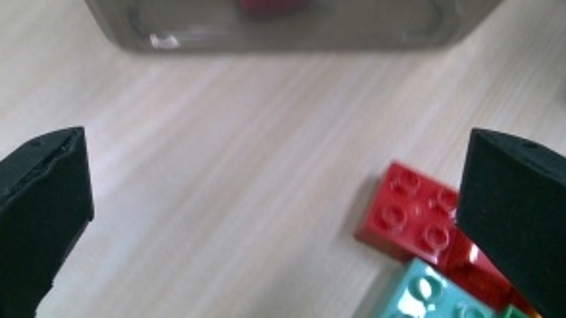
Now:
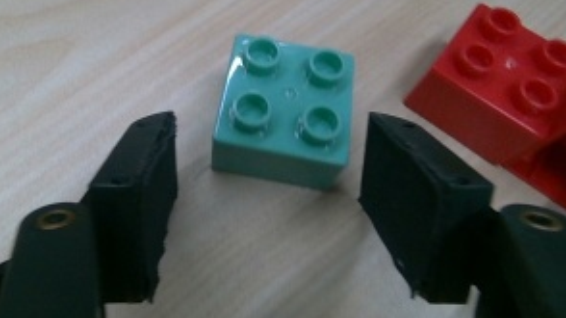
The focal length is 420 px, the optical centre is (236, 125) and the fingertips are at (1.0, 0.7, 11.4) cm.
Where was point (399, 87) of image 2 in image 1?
[348, 224]
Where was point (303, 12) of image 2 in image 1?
[271, 174]
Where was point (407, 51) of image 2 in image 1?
[350, 190]
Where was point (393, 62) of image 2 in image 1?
[342, 203]
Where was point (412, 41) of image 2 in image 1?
[354, 181]
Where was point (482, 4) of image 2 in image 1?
[394, 162]
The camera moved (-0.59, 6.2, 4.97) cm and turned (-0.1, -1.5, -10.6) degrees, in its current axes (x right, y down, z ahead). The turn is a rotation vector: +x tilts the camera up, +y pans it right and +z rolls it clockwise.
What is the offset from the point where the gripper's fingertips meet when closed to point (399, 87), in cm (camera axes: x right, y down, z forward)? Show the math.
Same point in image 1: (348, 224)
Lens distortion: small
With the camera's turn undone = (348, 224) rotated by (0.1, 1.5, 10.6) degrees = (339, 244)
Parallax in y = 244 - 87 = 157 px
Pixels from centre = 244 - 125 = 119 px
Depth = (focal length * move down - pixels from centre * move ahead) / parallax = (420 * 6.2 - 119 * 4.97) / 157 = (2604 - 591.43) / 157 = 2012.57 / 157 = 12.8 cm
Right of the camera = (x - centre x) * depth / focal length = (399 - 236) * 12.8 / 420 = 5.0 cm
Down from the camera = (y - centre y) * depth / focal length = (87 - 125) * 12.8 / 420 = -1.2 cm
Offset = (right, down, depth) - fingertips = (5.0, -1.2, 12.8) - (1.0, 0.7, 11.4) = (4.0, -1.9, 1.4) cm
Between the fingers? no
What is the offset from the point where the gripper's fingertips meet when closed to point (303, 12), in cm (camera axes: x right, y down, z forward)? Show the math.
Same point in image 1: (271, 174)
Lens distortion: small
With the camera's turn undone = (271, 174) rotated by (0.1, 1.5, 10.6) degrees = (272, 180)
Parallax in y = 180 - 12 = 168 px
Pixels from centre = 180 - 125 = 55 px
Depth = (focal length * move down - pixels from centre * move ahead) / parallax = (420 * 6.2 - 55 * 4.97) / 168 = (2604 - 273.35) / 168 = 2330.65 / 168 = 13.9 cm
Right of the camera = (x - centre x) * depth / focal length = (303 - 236) * 13.9 / 420 = 2.2 cm
Down from the camera = (y - centre y) * depth / focal length = (12 - 125) * 13.9 / 420 = -3.7 cm
Offset = (right, down, depth) - fingertips = (2.2, -3.7, 13.9) - (1.0, 0.7, 11.4) = (1.2, -4.4, 2.5) cm
Between the fingers? no
